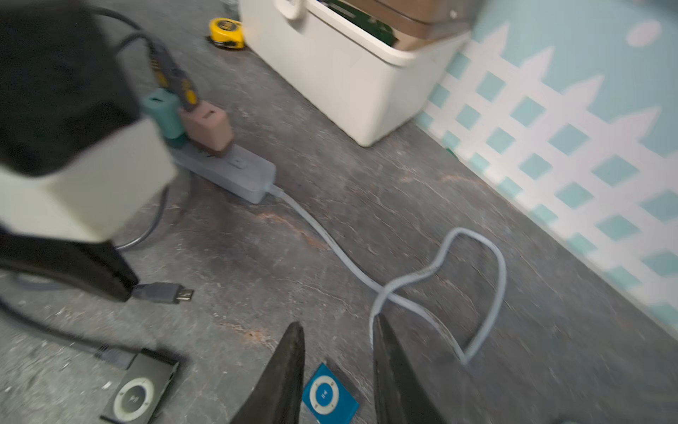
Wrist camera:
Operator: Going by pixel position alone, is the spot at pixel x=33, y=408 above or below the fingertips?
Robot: below
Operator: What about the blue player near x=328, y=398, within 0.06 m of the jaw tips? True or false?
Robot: false
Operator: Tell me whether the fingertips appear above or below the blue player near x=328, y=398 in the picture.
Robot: above
